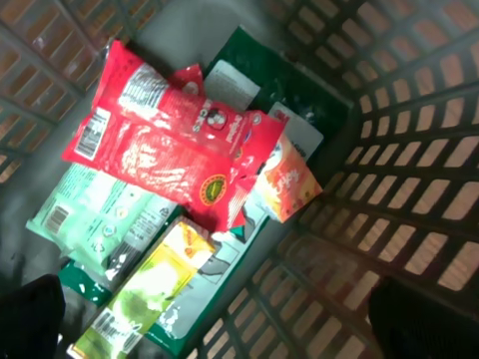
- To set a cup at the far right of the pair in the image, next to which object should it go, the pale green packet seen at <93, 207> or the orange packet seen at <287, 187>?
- The orange packet.
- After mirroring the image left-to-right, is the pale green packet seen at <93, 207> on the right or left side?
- Right.
